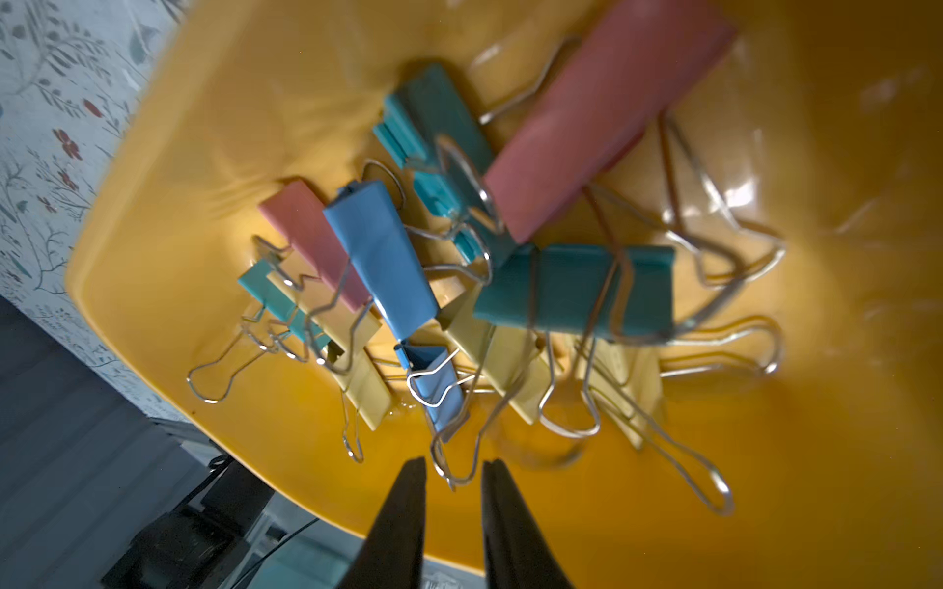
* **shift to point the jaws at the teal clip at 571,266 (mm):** 33 right, 50 up
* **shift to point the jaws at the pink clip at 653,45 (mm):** 33 right, 97 up
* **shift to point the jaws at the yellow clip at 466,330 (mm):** 3 right, 18 up
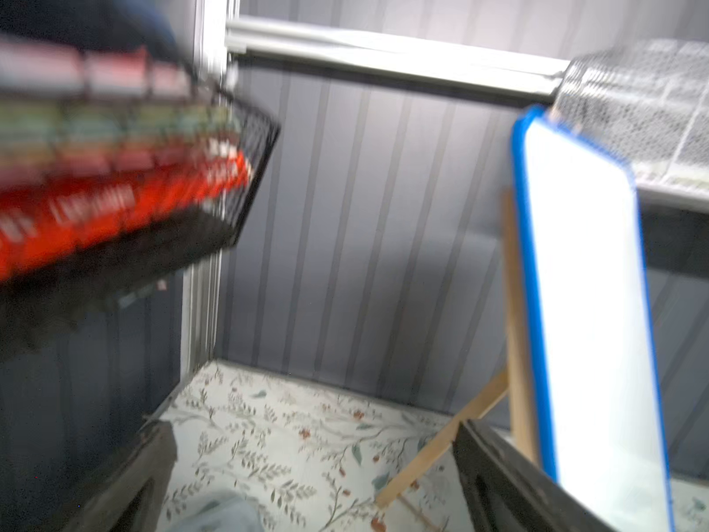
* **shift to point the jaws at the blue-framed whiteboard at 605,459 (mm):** 164 right, 76 down
